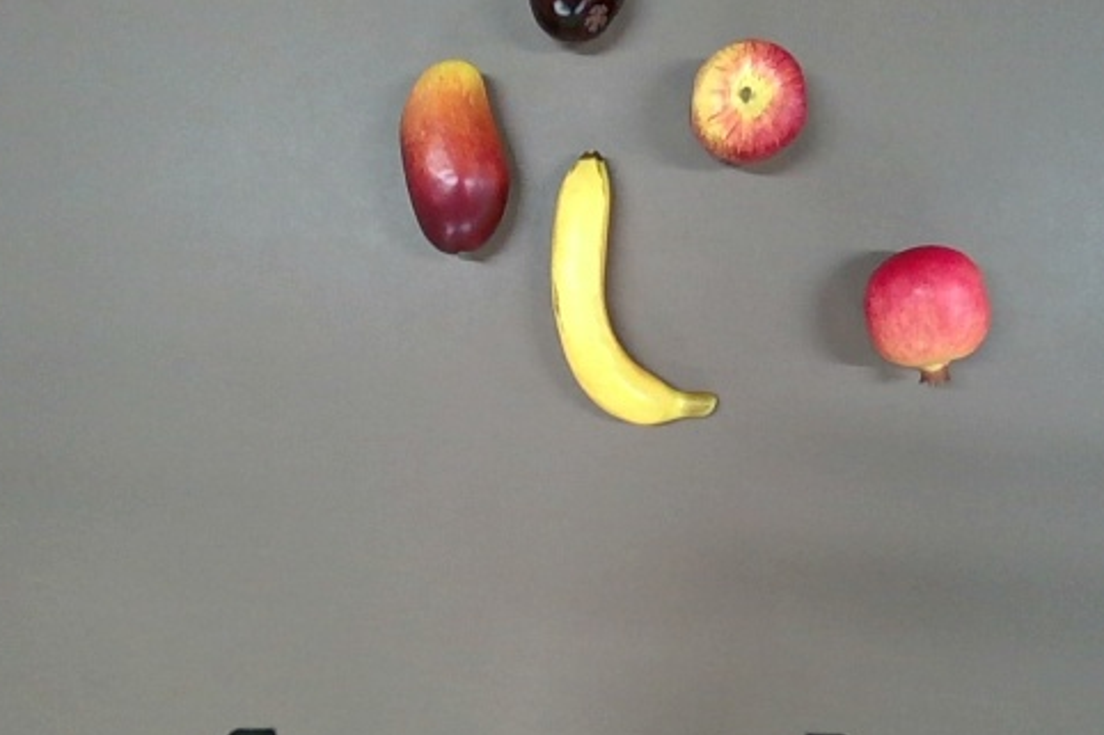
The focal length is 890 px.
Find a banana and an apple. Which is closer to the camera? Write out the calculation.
Banana: pixel (617, 383), depth ≈ 59.8 cm
Apple: pixel (750, 92), depth ≈ 53.4 cm
Comparison: 53.4 < 59.8
Closer to the camera: apple
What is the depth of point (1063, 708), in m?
0.647
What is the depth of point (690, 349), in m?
0.623
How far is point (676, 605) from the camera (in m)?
0.656
